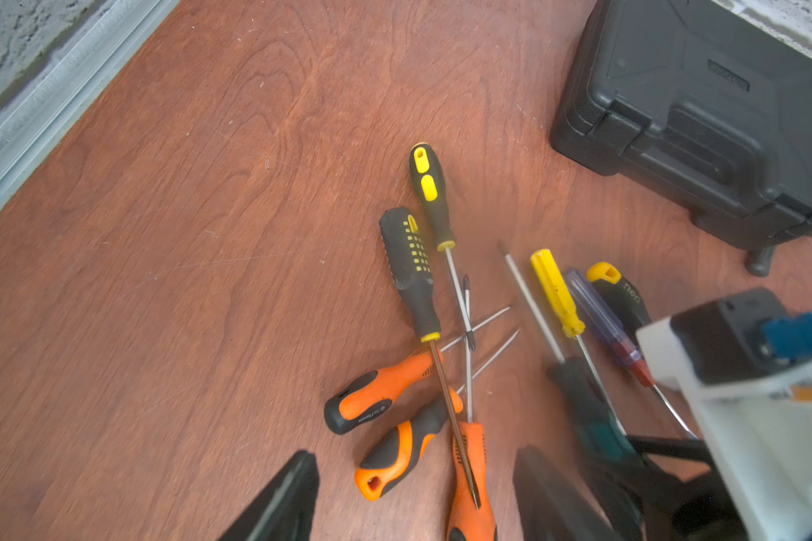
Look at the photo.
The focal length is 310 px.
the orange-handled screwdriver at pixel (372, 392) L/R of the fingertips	Left
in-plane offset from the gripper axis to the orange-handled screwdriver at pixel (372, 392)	Left by 2.9cm and down by 5.4cm
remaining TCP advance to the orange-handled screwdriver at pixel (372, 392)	7.8cm
